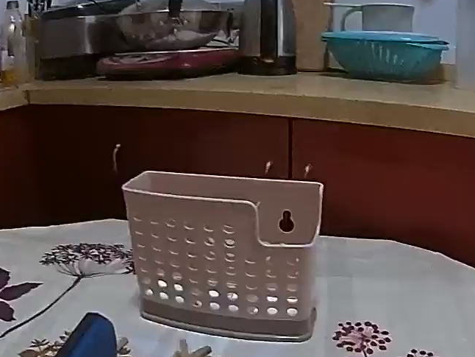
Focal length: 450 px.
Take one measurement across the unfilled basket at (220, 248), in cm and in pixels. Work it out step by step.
True size ≈ 15.7 cm
Edge pixels: (214, 332), (224, 177)
Size in pixels = √((224 − 214)² + (332 − 177)²) = 155 px
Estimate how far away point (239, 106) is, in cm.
76.2
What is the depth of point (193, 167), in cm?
85.8
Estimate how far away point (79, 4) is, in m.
1.075
